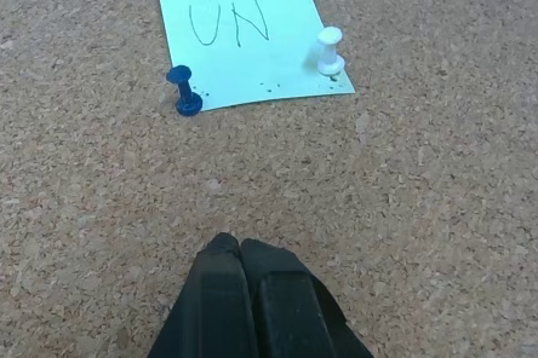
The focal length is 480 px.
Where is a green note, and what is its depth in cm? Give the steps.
Pixel: (246, 30)
Endpoints: (168, 41), (323, 22)
Size in pixels = √((323 − 168)² + (41 − 22)²) = 156 px
Physical size ≈ 5.2 cm
Distance from the camera = focal length × physical size ÷ size in pixels = 480 × 5.2 ÷ 156 = 16.0 cm
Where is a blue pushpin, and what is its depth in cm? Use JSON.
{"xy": [183, 93], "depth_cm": 12.9}
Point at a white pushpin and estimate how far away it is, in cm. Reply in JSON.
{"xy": [328, 51], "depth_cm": 13.6}
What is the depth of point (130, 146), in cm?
12.6
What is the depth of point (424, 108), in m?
0.135
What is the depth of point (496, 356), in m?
0.096
